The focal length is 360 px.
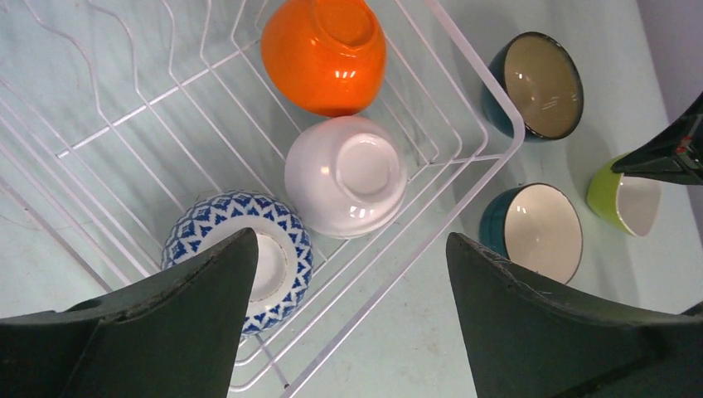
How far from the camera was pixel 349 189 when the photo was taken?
0.28 metres

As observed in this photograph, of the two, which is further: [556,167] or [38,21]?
[556,167]

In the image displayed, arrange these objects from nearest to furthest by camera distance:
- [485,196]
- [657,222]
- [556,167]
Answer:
[485,196], [556,167], [657,222]

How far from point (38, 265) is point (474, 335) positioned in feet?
1.00

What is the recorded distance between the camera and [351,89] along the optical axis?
0.962 ft

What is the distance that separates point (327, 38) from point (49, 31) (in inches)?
8.63

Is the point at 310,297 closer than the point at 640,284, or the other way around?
the point at 310,297

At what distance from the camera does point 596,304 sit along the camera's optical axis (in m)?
0.08

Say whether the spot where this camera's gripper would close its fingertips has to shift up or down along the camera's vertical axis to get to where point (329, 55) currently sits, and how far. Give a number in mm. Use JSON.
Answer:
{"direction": "up", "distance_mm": 132}

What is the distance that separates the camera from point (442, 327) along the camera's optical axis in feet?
1.25

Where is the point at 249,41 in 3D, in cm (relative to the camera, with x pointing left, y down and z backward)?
(9.9, -15.1, -33.8)

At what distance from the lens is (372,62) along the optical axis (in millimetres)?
296

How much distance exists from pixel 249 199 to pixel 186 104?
119mm

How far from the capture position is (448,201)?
404 millimetres

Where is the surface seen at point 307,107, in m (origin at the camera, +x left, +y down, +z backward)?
(0.039, -0.080, -0.306)

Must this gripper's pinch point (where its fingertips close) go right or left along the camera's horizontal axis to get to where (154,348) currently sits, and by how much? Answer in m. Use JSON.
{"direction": "left", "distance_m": 0.042}

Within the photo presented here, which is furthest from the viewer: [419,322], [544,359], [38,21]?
[419,322]

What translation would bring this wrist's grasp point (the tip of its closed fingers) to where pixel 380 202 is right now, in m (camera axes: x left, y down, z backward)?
(-0.023, -0.016, -0.137)

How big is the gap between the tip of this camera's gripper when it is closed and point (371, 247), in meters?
0.21

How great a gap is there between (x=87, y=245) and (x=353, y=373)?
252 millimetres

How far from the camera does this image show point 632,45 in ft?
1.89

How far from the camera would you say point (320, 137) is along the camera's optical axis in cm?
28.7

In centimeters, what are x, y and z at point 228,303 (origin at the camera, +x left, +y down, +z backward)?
(4.3, 3.6, -12.3)

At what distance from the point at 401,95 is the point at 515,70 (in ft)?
0.49

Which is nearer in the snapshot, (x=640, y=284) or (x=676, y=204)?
(x=640, y=284)

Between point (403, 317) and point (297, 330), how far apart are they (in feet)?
0.36

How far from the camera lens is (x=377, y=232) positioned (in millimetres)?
359
